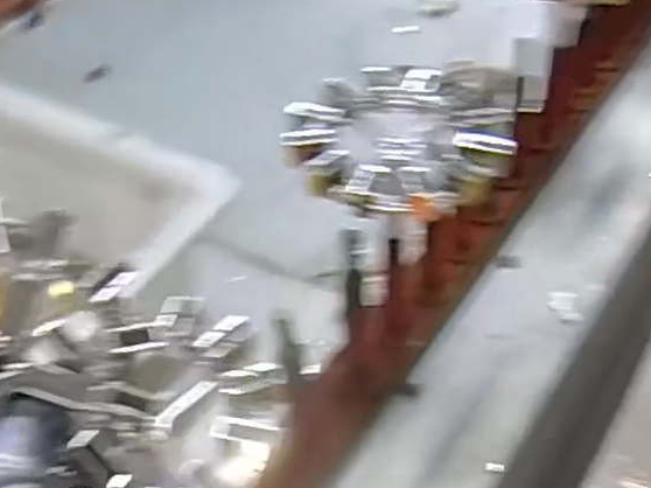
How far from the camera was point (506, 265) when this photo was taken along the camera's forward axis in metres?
0.67

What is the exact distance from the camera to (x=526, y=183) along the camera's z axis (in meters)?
0.71

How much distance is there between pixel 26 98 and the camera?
2.054ft

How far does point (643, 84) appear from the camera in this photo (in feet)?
2.63

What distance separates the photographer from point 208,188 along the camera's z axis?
1.829 ft

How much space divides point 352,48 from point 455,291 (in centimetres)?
36.7

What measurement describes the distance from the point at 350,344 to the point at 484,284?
140 mm

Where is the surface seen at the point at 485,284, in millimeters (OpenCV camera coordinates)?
(128, 32, 651)

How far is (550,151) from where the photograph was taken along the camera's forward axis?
0.73 m

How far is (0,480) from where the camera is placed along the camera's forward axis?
292mm

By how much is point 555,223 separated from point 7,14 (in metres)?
0.66

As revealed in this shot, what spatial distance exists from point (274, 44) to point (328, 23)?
0.243 feet

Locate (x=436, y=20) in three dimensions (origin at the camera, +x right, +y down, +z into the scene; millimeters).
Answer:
(127, -248, 943)

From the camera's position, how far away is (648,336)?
0.81 meters

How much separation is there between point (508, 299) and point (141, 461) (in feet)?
1.18

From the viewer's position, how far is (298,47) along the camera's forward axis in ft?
2.99

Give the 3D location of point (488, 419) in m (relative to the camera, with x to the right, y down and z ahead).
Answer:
(0.114, 0.122, 0.567)

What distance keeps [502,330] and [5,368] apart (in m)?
0.39
